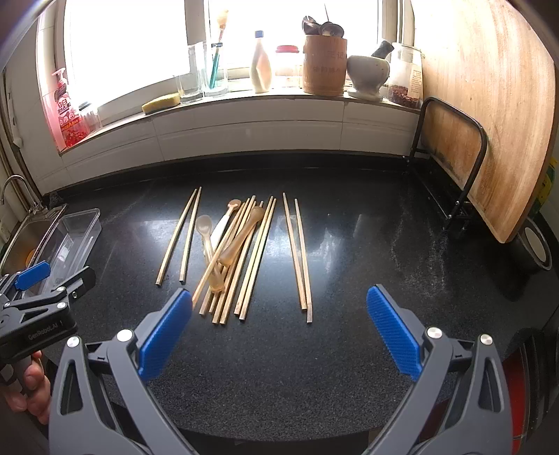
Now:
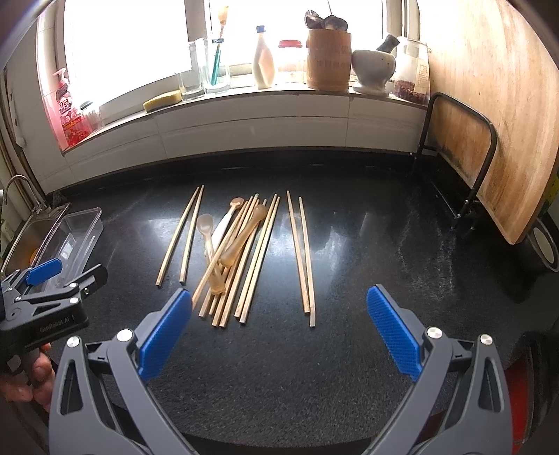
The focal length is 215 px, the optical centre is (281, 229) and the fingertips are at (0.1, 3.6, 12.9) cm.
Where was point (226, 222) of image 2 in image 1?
[224, 223]
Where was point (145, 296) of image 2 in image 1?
[144, 296]
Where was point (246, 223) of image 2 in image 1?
[244, 224]
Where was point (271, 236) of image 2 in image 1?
[268, 236]
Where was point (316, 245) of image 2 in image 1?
[312, 246]
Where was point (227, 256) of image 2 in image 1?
[226, 256]
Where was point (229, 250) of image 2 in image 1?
[227, 250]
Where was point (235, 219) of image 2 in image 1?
[233, 220]
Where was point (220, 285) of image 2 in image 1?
[219, 284]
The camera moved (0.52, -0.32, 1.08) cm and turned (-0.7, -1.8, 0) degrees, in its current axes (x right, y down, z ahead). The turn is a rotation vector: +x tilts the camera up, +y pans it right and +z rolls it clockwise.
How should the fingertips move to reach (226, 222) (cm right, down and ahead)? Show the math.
In image 1: (224, 223)
Lens distortion: small
Corrected for the turn = (224, 223) rotated by (0.7, 1.8, 0) degrees = (231, 220)
Shift in x = 231 - 226 = 5 px, too small to triangulate
Depth ≈ 35.5 cm
Right of the camera ≈ -9.3 cm
Down from the camera ≈ -1.2 cm
Offset = (right, down, depth) - fingertips = (-9.3, -1.2, 35.5) - (0.1, 3.6, 12.9) = (-9.4, -4.8, 22.6) cm
Between the fingers? no
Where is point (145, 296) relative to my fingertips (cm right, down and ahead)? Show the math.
In image 1: (144, 296)
Lens distortion: too large to triangulate
Depth ≈ 26.8 cm
Right of the camera ≈ -20.7 cm
Down from the camera ≈ 10.2 cm
Offset = (right, down, depth) - fingertips = (-20.7, 10.2, 26.8) - (0.1, 3.6, 12.9) = (-20.8, 6.6, 13.9) cm
Between the fingers? no
